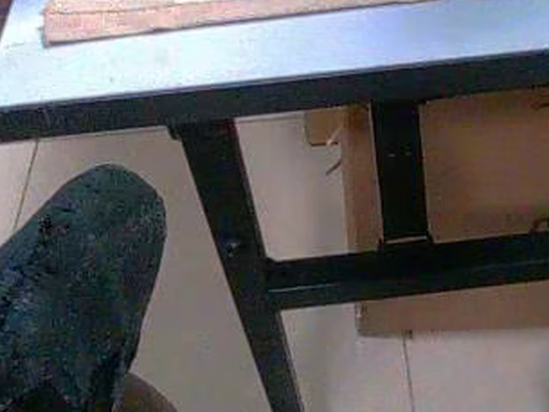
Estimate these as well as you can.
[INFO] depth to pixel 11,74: 267 millimeters
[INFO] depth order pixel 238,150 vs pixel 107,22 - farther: Pixel 238,150
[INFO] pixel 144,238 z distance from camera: 98 millimeters
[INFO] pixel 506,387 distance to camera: 823 millimeters
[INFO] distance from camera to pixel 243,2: 270 millimeters
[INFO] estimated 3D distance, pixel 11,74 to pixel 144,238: 193 millimeters
